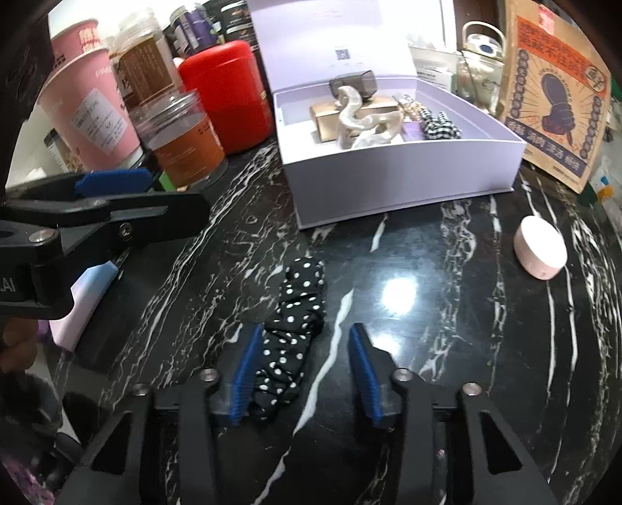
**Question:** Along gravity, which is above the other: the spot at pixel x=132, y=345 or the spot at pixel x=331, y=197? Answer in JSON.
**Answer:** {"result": "spot at pixel x=331, y=197"}

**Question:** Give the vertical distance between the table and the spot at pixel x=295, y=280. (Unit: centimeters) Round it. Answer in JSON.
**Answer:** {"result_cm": 2}

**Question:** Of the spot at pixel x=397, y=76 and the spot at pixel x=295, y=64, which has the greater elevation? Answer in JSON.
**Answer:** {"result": "spot at pixel x=295, y=64"}

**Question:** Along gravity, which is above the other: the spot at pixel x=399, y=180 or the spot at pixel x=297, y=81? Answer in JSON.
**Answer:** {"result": "spot at pixel x=297, y=81"}

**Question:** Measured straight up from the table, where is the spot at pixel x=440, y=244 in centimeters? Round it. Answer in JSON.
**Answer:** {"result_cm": 0}

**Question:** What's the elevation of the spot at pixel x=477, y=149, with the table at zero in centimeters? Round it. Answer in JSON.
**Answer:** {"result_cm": 5}

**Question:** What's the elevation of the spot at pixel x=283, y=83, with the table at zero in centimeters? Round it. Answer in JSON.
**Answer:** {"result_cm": 7}

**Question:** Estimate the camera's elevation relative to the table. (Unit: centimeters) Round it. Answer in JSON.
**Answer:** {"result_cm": 13}

